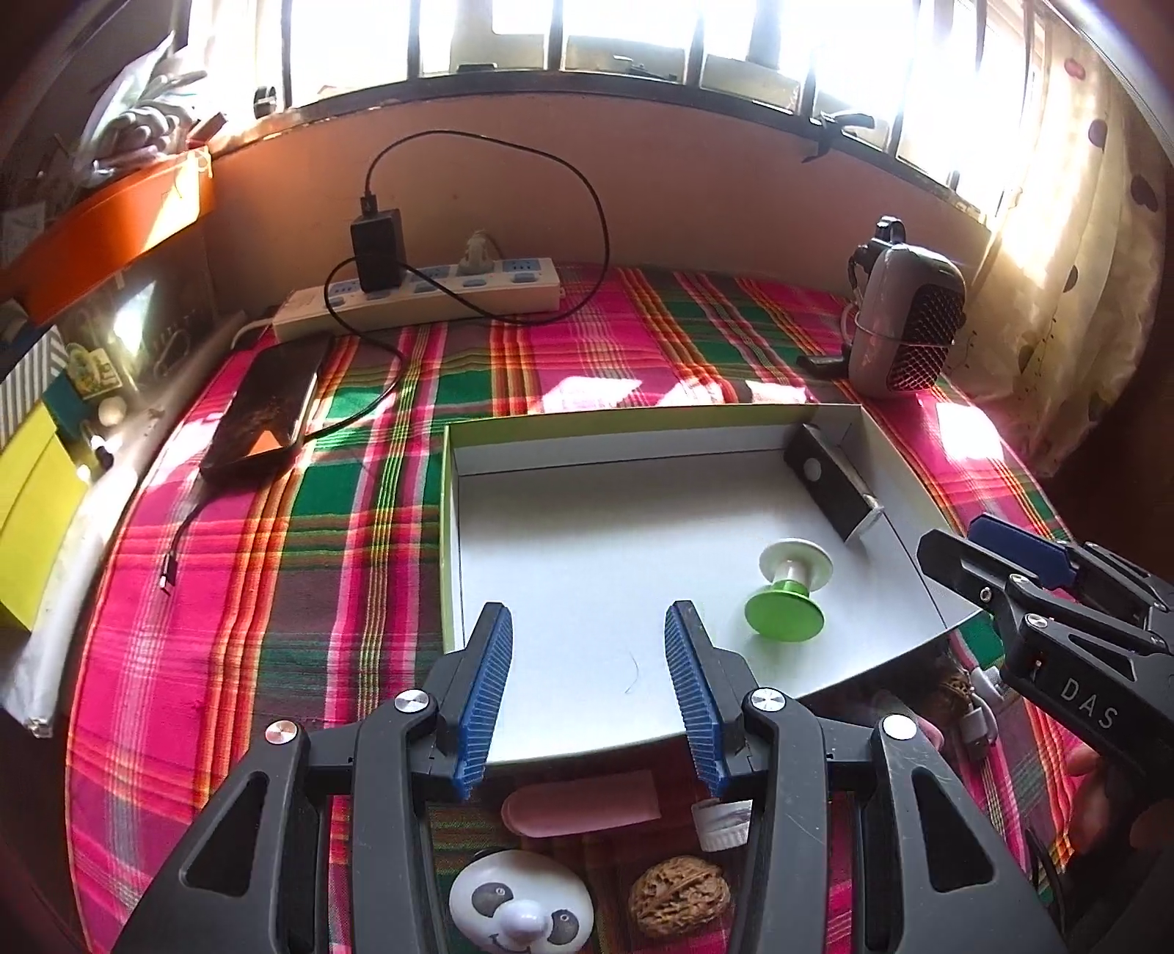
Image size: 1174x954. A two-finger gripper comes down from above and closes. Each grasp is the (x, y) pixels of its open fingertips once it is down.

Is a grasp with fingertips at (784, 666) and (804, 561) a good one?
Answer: Yes

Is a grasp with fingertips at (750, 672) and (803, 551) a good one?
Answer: Yes

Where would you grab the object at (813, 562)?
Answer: [[721, 583], [835, 625]]

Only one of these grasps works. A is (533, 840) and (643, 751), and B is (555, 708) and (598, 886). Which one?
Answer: B

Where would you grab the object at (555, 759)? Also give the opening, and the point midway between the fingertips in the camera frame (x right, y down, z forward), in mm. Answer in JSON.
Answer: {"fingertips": [[575, 730], [606, 861]], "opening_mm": 48, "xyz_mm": [1, 97, 125]}

